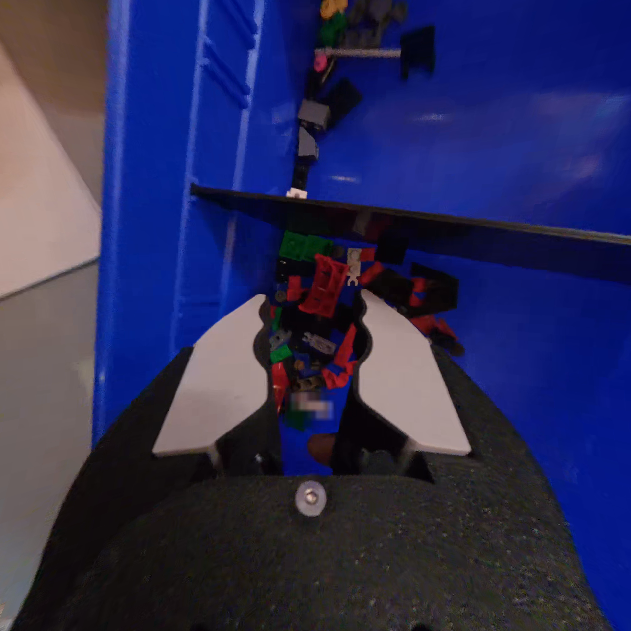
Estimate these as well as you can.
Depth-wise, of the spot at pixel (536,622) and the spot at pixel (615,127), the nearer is the spot at pixel (536,622).
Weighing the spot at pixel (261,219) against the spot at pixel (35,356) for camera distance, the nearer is the spot at pixel (261,219).
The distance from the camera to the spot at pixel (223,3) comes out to 9.5 centimeters.
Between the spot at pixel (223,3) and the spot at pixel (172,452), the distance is 14.7 centimeters.
